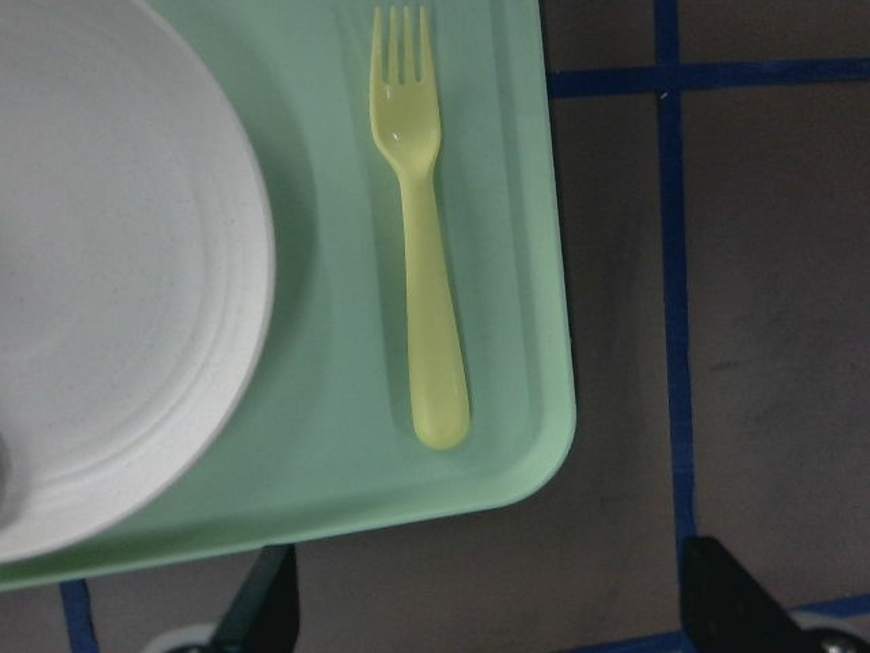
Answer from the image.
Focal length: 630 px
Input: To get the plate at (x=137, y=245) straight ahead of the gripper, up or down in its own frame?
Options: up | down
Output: up
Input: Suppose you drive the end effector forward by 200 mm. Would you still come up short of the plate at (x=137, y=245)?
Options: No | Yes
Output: No
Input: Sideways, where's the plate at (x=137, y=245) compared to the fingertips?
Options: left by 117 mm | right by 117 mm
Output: left by 117 mm
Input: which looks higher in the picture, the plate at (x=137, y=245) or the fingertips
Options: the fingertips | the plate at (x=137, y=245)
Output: the plate at (x=137, y=245)
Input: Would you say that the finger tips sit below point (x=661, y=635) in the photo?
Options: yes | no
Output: no
